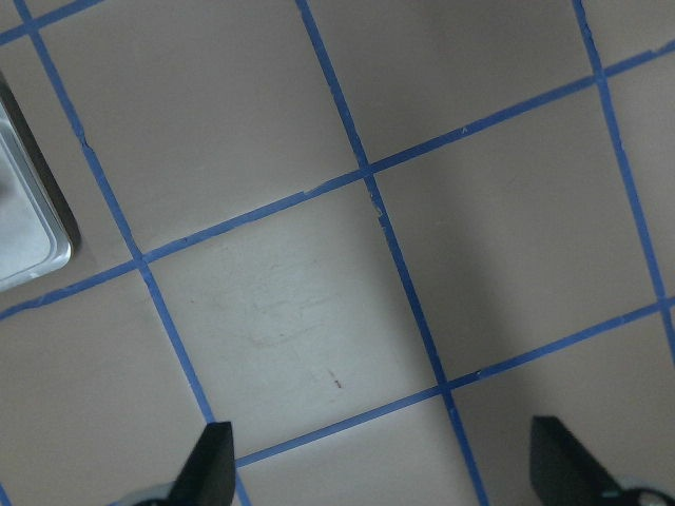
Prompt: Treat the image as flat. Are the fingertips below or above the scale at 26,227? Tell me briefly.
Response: In the image, the fingertips are below the scale at 26,227.

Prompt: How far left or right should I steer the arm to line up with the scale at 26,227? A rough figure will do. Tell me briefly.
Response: Maybe 30cm left.

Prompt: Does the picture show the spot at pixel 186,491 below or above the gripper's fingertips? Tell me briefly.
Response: In the picture, the spot at pixel 186,491 is below the gripper's fingertips.

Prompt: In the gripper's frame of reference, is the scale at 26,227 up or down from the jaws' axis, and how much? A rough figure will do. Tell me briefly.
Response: It's 5cm up.

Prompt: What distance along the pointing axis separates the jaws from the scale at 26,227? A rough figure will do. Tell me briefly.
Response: Still 29cm.

